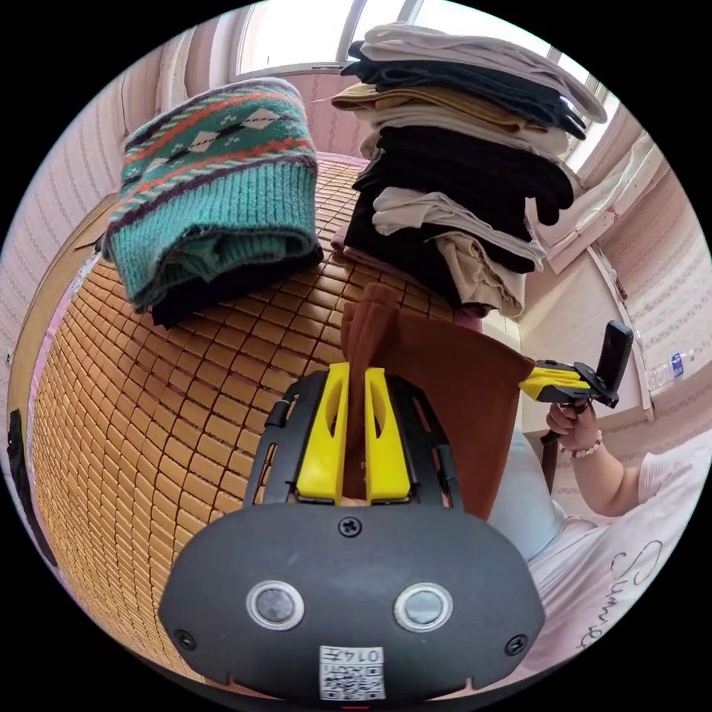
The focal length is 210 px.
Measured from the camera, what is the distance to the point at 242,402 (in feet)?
0.54

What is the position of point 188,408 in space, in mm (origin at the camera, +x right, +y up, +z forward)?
(-158, -42, 153)

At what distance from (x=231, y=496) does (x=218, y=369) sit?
4.49 inches

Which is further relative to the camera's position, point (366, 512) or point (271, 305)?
point (271, 305)

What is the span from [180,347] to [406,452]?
23.3cm

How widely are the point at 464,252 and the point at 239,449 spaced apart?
0.31 m

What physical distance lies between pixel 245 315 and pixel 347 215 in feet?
0.76

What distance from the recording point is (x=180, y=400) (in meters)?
0.15

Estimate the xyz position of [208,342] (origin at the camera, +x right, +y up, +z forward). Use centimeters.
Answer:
(-15.2, 2.1, 17.9)

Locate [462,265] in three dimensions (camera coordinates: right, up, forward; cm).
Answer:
(12.7, 12.0, 22.2)

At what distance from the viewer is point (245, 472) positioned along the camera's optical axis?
14.4cm

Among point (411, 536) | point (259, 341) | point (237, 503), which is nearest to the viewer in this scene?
point (411, 536)

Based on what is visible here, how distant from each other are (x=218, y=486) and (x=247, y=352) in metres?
0.12

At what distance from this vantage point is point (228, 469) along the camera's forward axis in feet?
0.47

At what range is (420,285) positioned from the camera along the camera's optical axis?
0.830ft

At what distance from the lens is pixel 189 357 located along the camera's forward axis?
0.558ft

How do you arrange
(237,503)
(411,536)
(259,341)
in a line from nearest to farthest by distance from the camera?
(411,536), (237,503), (259,341)

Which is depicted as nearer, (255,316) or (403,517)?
(403,517)

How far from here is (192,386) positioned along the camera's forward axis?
0.16 metres

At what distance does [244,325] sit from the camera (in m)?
0.19

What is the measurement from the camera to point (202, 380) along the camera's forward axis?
0.17 m

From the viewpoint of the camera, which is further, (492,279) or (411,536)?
(492,279)

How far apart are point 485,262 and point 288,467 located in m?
0.29
